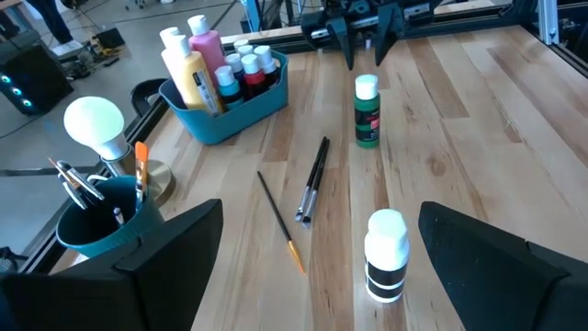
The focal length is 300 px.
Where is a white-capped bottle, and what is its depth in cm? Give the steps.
Position in the image: (387, 237)
Opposite edges: (366, 255), (409, 255)
Span in the image = 409 - 366 = 43 px
Real span ≈ 3.2 cm
Distance from the camera = focal length × real span / span in the image = 300 × 3.2 / 43 = 22.3 cm
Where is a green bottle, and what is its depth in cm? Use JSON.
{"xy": [366, 81], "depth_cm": 36.1}
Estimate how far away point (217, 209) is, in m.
0.102
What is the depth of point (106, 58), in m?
3.598
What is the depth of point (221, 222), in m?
0.110
